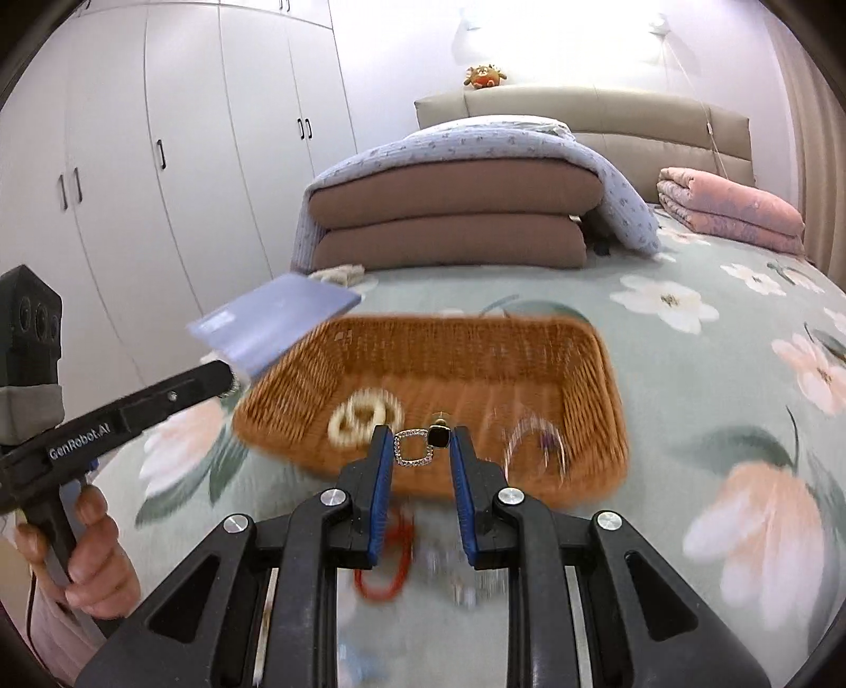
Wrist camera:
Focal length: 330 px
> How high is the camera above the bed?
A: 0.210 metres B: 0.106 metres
A
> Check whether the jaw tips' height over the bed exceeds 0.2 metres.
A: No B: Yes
A
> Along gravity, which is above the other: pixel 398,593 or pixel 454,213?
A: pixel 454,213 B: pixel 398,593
A
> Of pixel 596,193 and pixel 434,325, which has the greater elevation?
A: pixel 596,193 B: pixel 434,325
A
